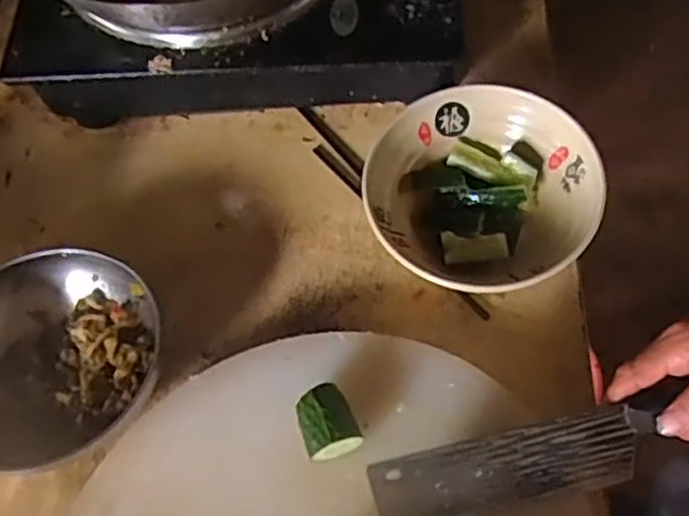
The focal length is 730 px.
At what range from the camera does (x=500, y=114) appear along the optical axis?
0.655m

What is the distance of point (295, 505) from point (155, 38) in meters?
0.423

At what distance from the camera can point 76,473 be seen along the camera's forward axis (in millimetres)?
623

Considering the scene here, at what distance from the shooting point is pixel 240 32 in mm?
675

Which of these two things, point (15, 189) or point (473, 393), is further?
point (15, 189)

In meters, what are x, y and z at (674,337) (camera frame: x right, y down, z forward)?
(0.215, 0.052, 0.444)

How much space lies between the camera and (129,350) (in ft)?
2.045

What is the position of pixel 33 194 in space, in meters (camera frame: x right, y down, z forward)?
(-0.291, -0.062, 0.763)

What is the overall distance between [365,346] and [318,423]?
80 millimetres

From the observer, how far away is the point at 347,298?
2.161ft

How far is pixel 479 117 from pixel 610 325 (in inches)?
36.68

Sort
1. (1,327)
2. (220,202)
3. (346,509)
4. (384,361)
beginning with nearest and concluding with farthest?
1. (346,509)
2. (384,361)
3. (1,327)
4. (220,202)

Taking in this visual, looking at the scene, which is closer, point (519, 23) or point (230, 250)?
point (230, 250)

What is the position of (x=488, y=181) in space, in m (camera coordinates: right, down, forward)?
(0.134, -0.071, 0.656)

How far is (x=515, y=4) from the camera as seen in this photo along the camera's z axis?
790 mm

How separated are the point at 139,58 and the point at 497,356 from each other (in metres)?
0.412

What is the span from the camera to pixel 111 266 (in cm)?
64.3

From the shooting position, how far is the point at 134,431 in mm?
592

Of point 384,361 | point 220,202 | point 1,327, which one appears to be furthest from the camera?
point 220,202

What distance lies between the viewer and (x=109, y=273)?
0.647 m

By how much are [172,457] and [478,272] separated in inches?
10.74

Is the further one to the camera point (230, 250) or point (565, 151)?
point (230, 250)

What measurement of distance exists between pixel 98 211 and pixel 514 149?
40.4 centimetres
